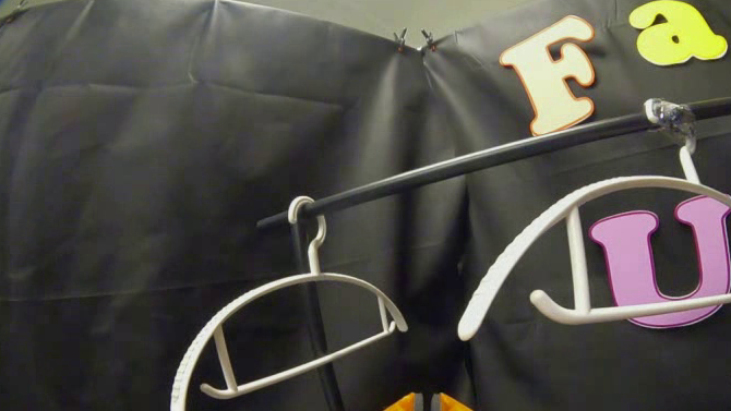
1. Is pixel [584, 55] nearer the camera than the rail at [561, 141] is? Reply YES or NO.
NO.
2. between pixel [457, 98] and pixel [154, 172] which is further from camera
Pixel [457, 98].
3. I want to know how far pixel [594, 20] is from the camera.
22.7 inches.
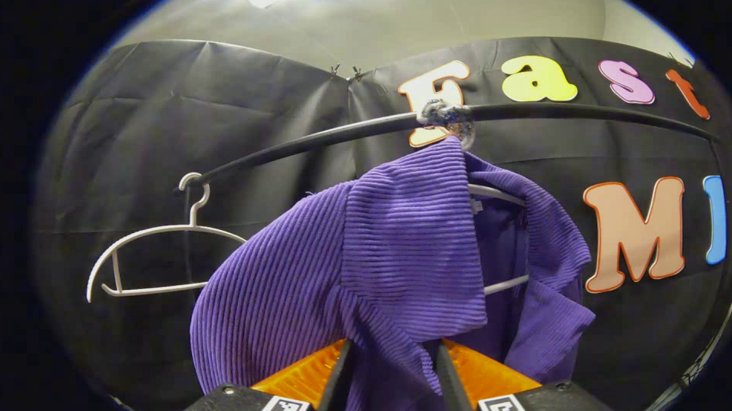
4. Is the purple ribbed shirt at [395, 271] nearer the camera than pixel [227, 148] is? Reply YES or NO.
YES.
5. between pixel [215, 149] and pixel [305, 337] which is further from camera
Pixel [215, 149].
6. I want to know how far pixel [345, 127] is from the camera.
8.2 inches.
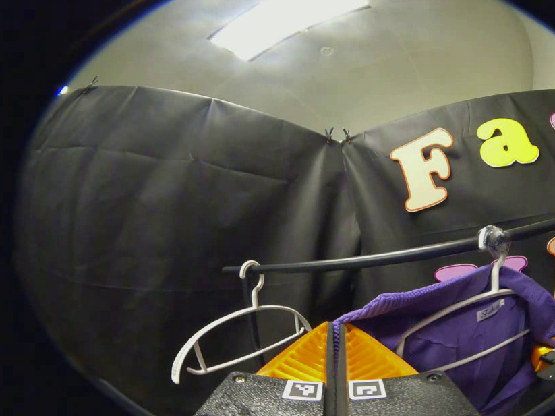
7. Is pixel [179, 343] nearer the camera than the black rail at [417, 251] is? Reply YES or NO.
NO.
8. between pixel [352, 92] and pixel [441, 195] which is further from camera
Pixel [352, 92].
9. I want to know how far pixel [500, 170] is from the camera.
14.4 inches.
